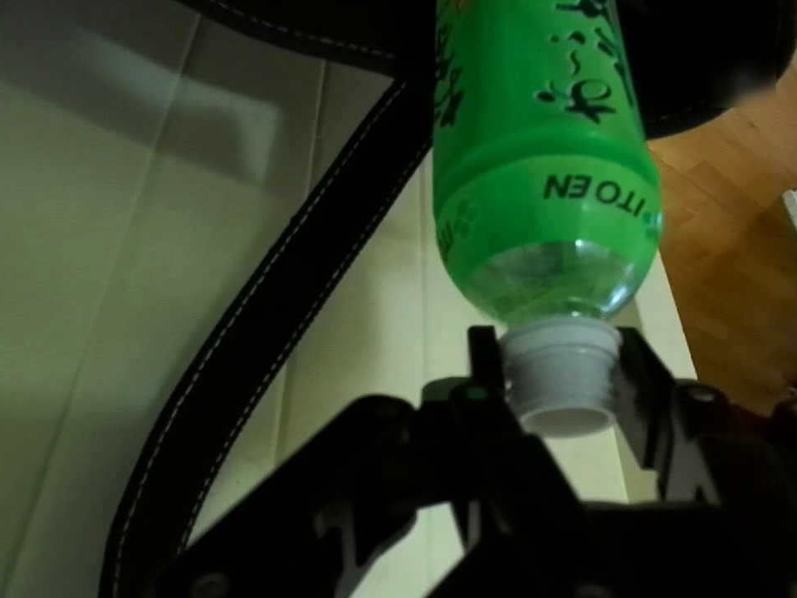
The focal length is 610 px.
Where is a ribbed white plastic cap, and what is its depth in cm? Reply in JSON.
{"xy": [560, 387], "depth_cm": 14.4}
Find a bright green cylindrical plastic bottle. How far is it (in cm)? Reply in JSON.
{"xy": [545, 158], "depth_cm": 15.3}
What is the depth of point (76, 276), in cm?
24.9
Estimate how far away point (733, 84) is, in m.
0.245
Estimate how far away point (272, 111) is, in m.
0.371
